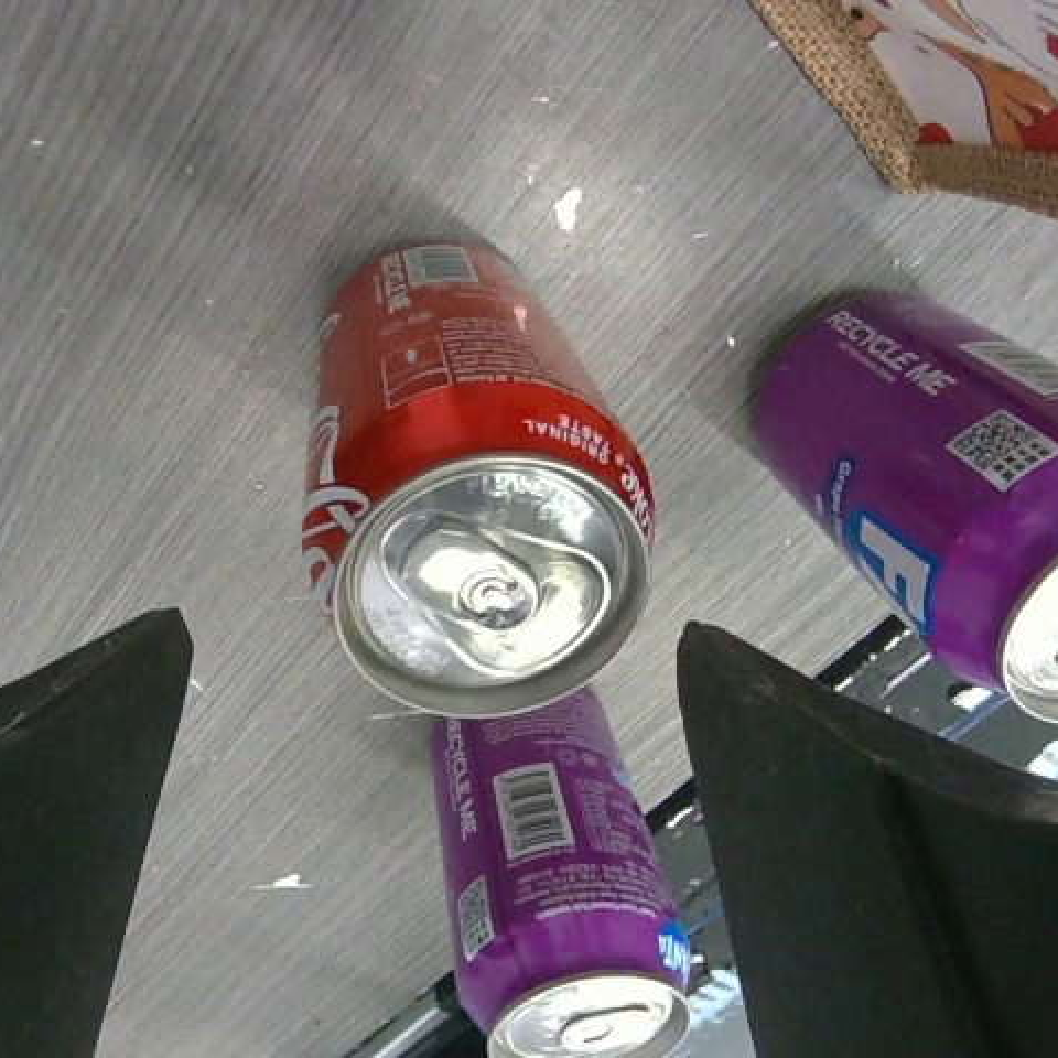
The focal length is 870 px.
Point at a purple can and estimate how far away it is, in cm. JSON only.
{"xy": [975, 472], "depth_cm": 17.3}
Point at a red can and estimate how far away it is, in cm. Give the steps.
Location: (479, 523)
Endpoints: (309, 468), (652, 494)
Span in pixels = sqrt((652 - 309)**2 + (494 - 468)**2) = 344 px
Real span ~ 5.9 cm
Depth = focal length * real span / span in pixels = 870 * 5.9 / 344 = 14.9 cm
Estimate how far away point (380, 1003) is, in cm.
41.1
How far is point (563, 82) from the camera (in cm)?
20.9
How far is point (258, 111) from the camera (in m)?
0.206
